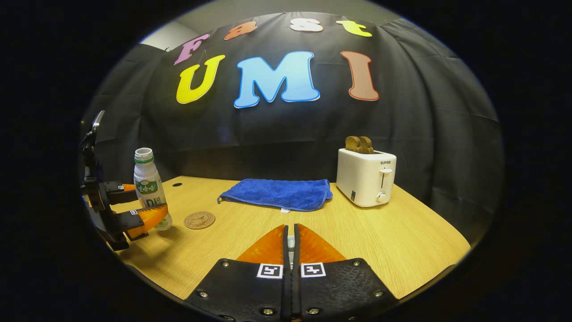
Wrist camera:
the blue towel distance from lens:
41.1 centimetres.
